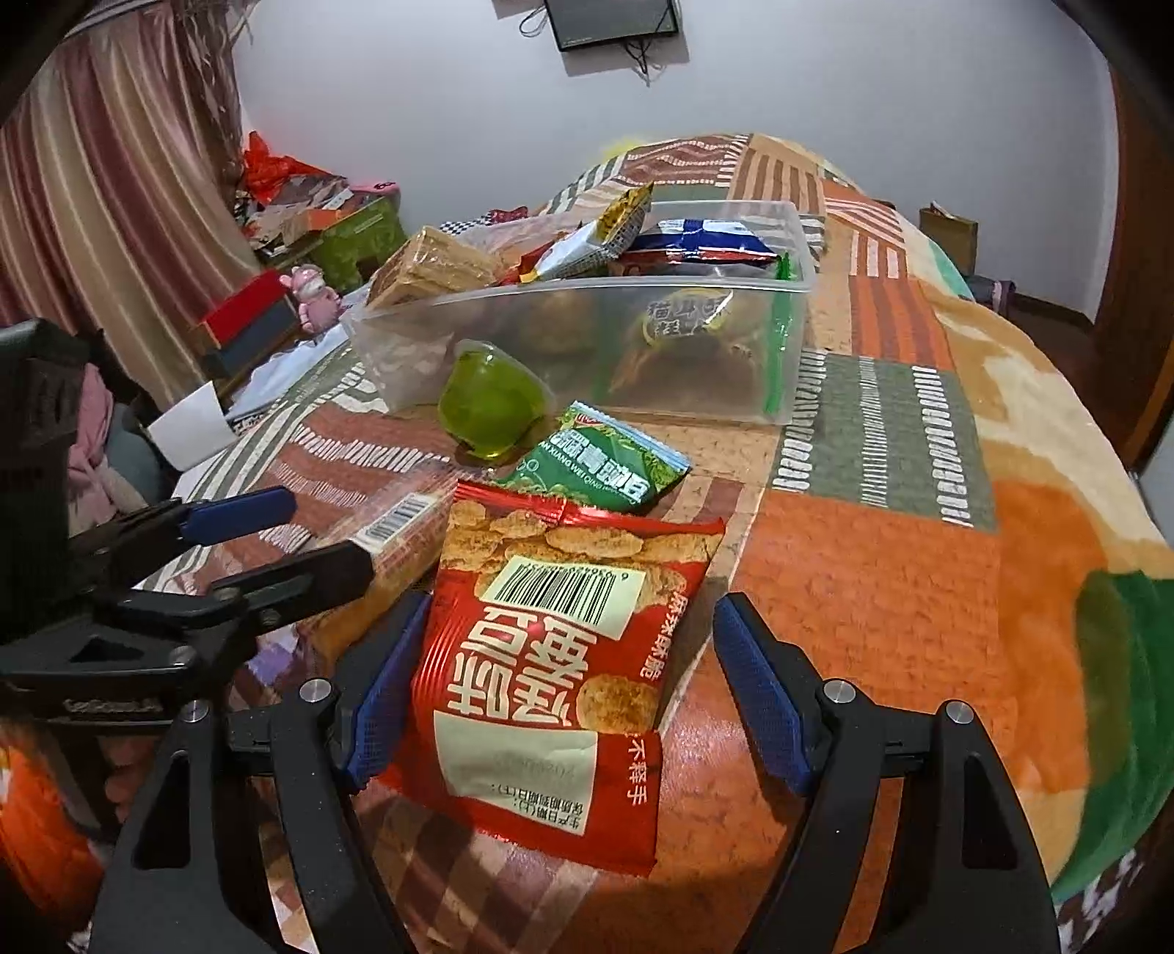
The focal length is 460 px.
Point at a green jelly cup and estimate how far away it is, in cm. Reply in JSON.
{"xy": [489, 408], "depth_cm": 20.1}
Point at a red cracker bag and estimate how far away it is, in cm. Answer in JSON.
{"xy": [558, 676], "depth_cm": 9.1}
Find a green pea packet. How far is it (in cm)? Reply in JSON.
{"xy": [610, 463], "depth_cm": 17.1}
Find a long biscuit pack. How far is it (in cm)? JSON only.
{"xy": [400, 533], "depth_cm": 15.3}
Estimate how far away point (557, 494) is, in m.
0.164
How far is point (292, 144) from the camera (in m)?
1.334
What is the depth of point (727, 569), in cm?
13.7
